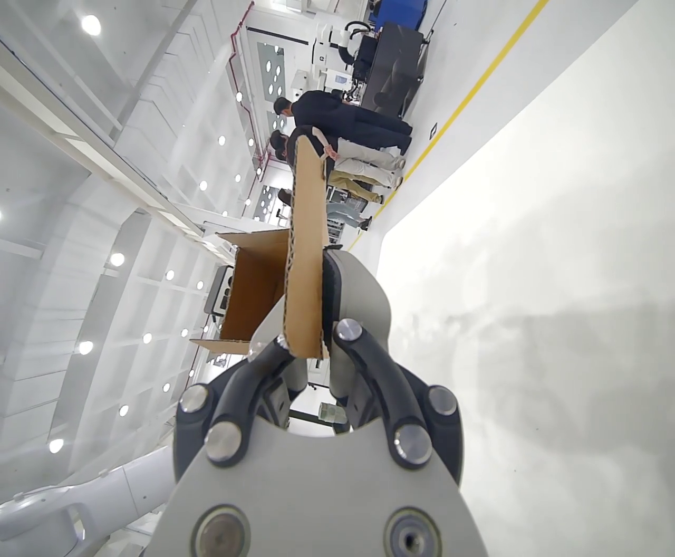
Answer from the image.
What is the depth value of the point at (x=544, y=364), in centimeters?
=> 18.8 centimeters
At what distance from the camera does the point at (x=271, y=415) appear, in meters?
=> 0.078 meters
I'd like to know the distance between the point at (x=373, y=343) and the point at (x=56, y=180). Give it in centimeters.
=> 470.2 centimeters
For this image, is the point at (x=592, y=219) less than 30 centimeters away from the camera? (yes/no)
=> Yes
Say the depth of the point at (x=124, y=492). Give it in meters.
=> 0.377 meters
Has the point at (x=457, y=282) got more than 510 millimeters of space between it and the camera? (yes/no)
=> No
